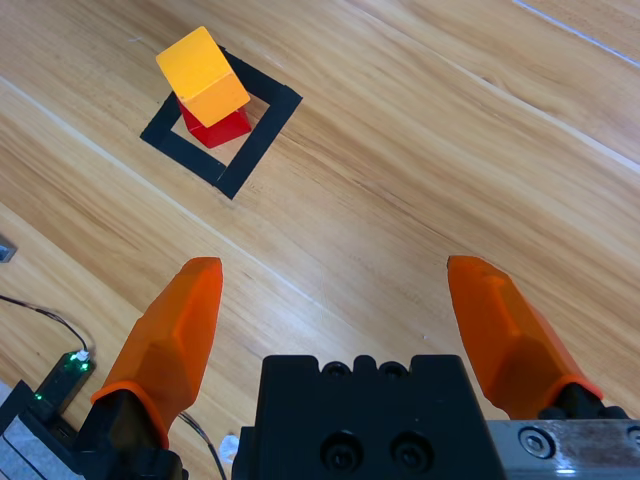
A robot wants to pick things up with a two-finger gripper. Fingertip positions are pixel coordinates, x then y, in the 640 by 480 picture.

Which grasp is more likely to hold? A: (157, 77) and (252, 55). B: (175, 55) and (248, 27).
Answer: A

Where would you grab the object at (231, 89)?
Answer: [[164, 112], [254, 54]]

